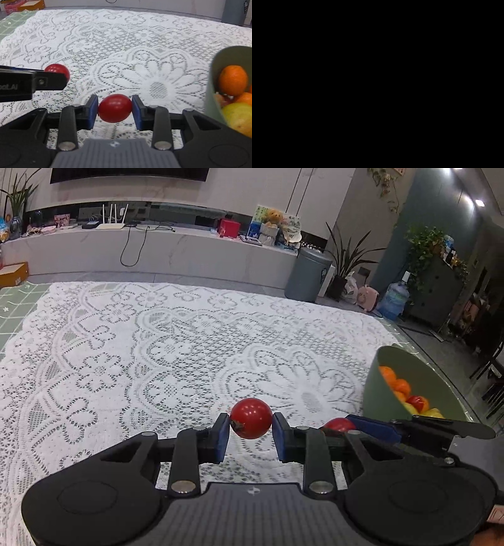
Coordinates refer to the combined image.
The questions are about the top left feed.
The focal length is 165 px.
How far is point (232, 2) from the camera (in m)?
1.159
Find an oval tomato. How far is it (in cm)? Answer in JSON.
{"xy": [115, 108], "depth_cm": 13.3}
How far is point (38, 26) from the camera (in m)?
0.472
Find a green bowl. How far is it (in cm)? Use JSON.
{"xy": [227, 57], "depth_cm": 19.9}
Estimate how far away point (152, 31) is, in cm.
40.8
